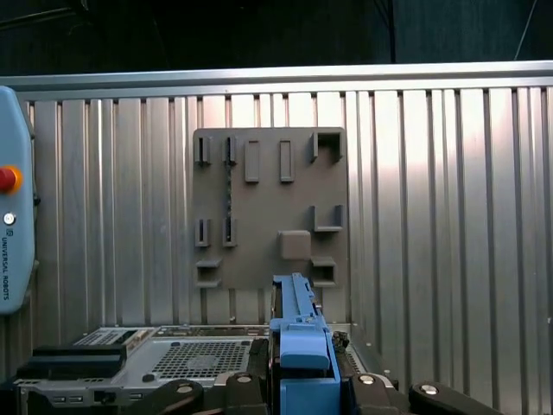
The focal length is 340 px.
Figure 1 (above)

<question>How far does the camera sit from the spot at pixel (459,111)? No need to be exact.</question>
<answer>About 47 cm from the camera.</answer>
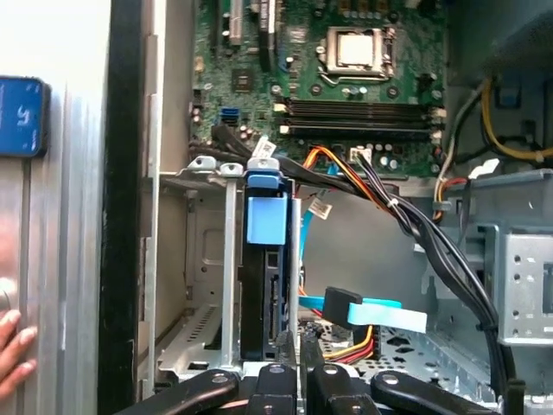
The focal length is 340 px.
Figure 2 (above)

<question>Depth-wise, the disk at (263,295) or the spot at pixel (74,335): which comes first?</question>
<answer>Should be the disk at (263,295).</answer>
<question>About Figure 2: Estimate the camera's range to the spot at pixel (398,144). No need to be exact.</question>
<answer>Roughly 33 cm.</answer>
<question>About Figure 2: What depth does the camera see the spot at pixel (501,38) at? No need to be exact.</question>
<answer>Roughly 26 cm from the viewpoint.</answer>
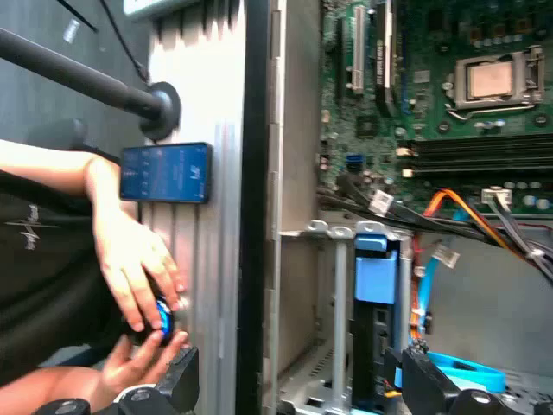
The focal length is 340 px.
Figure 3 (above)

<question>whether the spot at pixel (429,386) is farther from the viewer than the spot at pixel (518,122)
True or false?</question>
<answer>False</answer>
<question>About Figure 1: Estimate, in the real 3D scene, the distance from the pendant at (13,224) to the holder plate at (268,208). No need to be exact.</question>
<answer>I'd say 32 cm.</answer>
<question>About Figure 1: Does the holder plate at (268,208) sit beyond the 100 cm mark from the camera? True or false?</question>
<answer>False</answer>
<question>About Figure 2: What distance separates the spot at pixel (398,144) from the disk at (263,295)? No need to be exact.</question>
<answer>21 cm or so.</answer>
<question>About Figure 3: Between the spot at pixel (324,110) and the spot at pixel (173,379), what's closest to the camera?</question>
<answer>That would be the spot at pixel (173,379).</answer>
